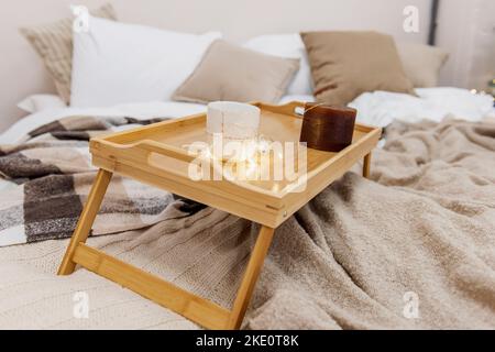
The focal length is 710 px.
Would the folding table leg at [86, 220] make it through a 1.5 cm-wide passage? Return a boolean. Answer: false
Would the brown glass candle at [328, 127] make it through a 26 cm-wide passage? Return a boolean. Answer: true
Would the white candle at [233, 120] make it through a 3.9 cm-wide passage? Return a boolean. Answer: false
